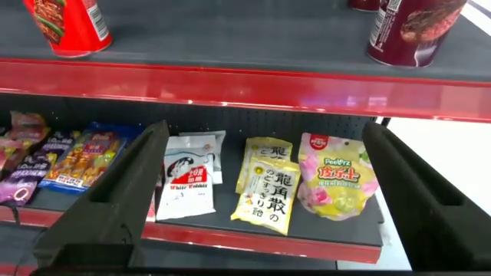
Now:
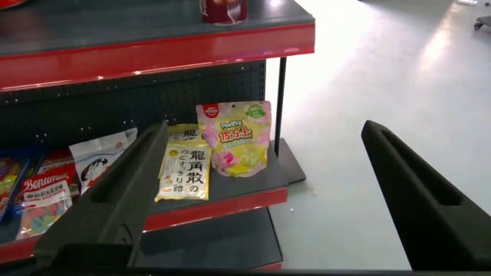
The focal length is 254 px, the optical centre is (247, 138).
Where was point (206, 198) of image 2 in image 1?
[285, 232]
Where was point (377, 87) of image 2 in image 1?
out of view
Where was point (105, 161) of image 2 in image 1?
[191, 161]
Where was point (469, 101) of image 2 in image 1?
out of view
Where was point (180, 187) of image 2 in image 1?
[260, 212]
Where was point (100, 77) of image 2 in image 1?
[234, 105]
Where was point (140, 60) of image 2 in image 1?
[284, 94]
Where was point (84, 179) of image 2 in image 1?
[169, 174]
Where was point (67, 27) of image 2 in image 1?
[207, 36]
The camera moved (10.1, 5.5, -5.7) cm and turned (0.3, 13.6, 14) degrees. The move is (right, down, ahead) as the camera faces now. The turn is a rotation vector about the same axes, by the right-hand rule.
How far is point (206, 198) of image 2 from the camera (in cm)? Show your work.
In image 1: (285, 232)
Lens distortion: small
Without the rotation = (285, 232) rotated by (-0.3, -13.6, -14) degrees = (246, 227)
Disparity in x = 246 − 206 = 40 px
Pixels from centre = 246 − 247 = -1 px
Depth = (focal length × move right − pixels from centre × move ahead) ÷ disparity = (254 × 10.1 − (-1) × (-5.7)) ÷ 40 = (2565.4 − 5.7) ÷ 40 = 2559.7 ÷ 40 = 64.0 cm
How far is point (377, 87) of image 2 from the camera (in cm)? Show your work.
In image 1: out of view, so can't triangulate
Depth by eye ≈ 186.4 cm
